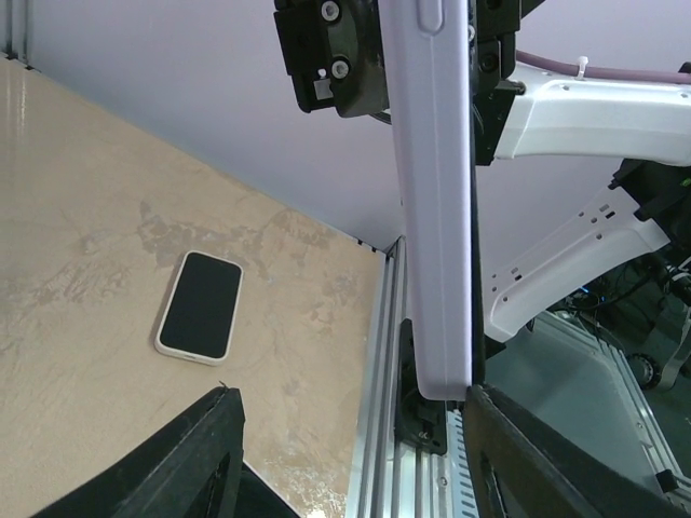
From this vantage point, how far off is the white-cased phone at pixel 200,305? Tell me briefly.

0.479m from the camera.

Would you say pixel 533,168 or the case at pixel 431,216 is farther from the camera? Tell me briefly.

Pixel 533,168, it's more distant.

please estimate depth for pixel 217,315
Tell me briefly.

0.481m.

Which is farther out, pixel 385,305 or pixel 325,80? Tell me briefly.

That would be pixel 385,305.

Give me the range from the camera to pixel 328,357. Tell me briefly.

Depth: 0.534m.

Distance of pixel 179,158 from the lens? Tell me briefly.

Its depth is about 0.666m.

